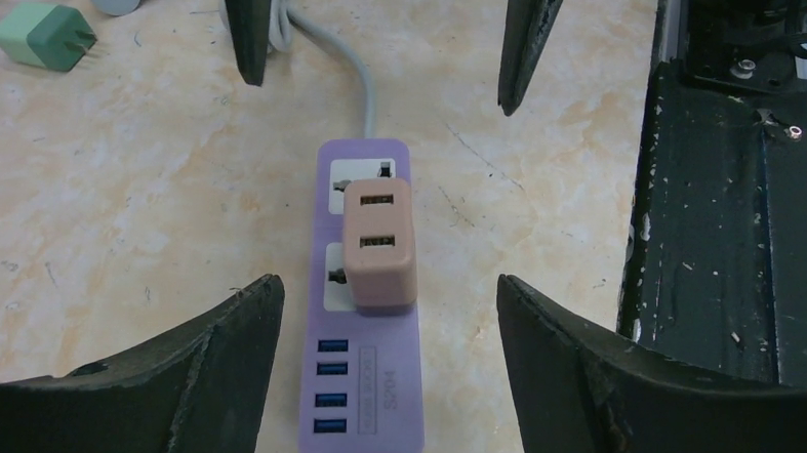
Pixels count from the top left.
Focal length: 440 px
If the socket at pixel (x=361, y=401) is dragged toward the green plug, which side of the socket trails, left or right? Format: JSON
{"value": "right"}
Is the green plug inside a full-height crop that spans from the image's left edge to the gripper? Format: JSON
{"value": "yes"}
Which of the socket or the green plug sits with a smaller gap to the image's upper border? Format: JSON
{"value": "the green plug"}
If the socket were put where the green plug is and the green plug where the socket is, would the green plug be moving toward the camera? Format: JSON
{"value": "yes"}
